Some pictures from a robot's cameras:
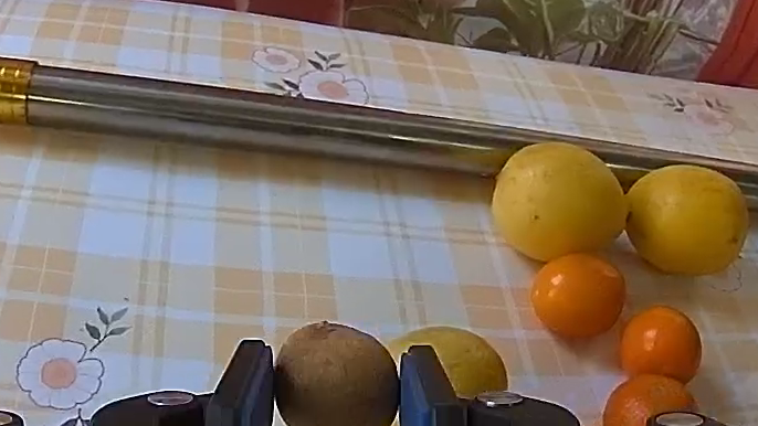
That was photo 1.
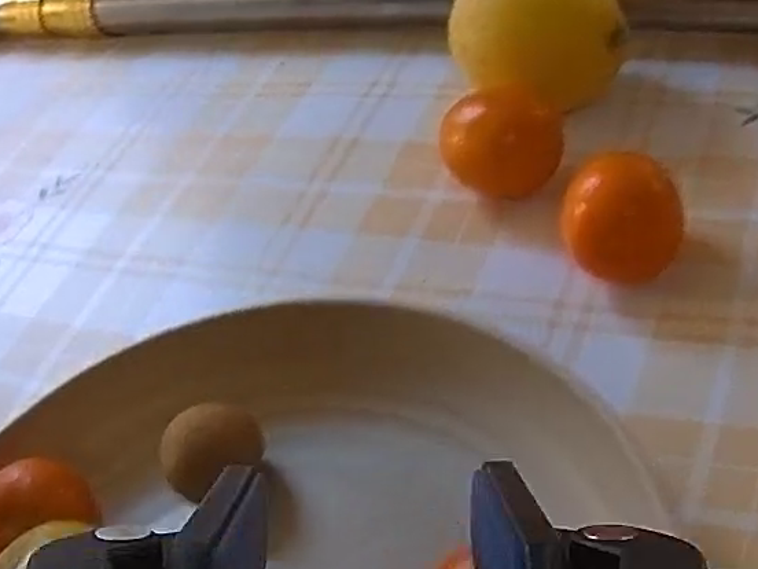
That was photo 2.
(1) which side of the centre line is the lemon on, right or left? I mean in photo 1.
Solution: right
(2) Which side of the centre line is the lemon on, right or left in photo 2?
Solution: right
